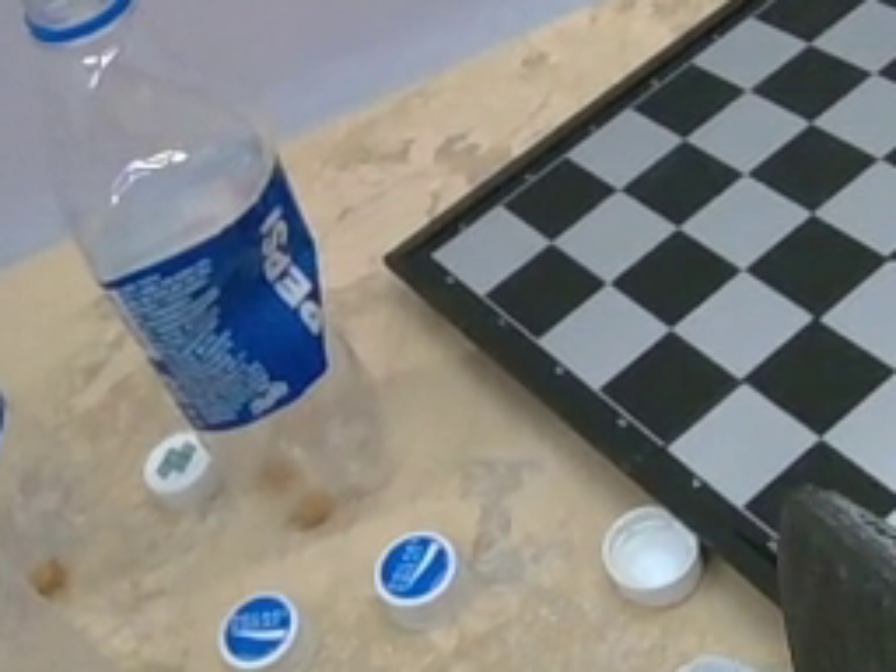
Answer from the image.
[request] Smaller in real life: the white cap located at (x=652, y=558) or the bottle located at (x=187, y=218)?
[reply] white cap
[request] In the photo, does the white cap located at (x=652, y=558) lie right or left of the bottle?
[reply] right
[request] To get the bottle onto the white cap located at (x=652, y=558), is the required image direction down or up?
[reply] down
